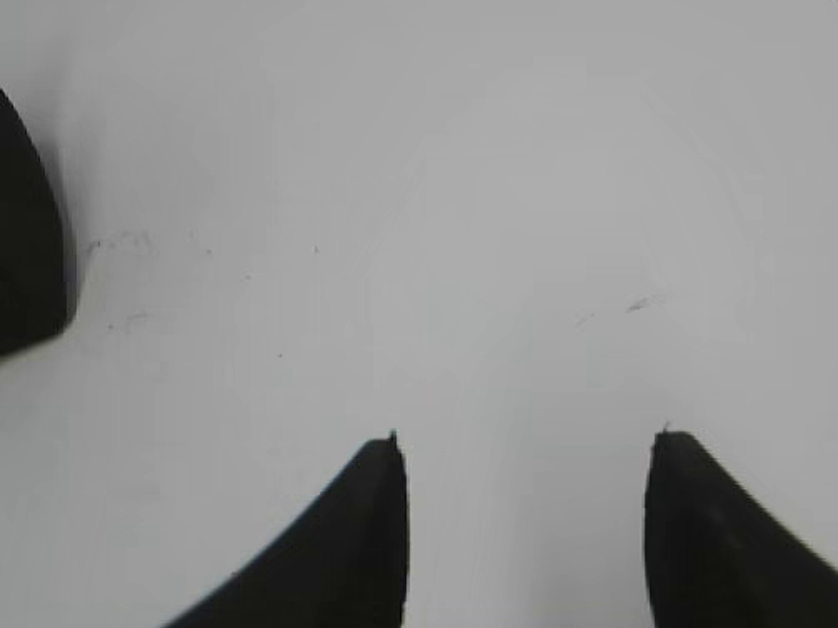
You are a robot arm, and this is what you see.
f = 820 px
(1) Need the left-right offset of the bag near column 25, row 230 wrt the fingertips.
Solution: Left 23.6 centimetres.
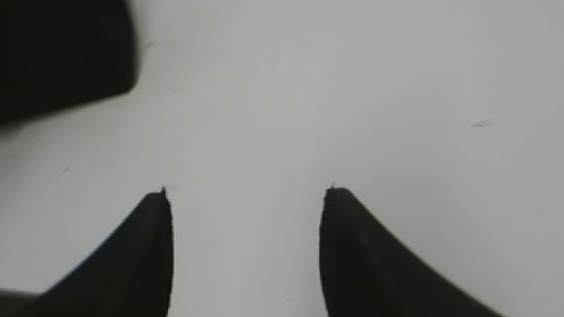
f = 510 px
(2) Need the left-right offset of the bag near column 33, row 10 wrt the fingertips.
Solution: Left 15.3 centimetres.
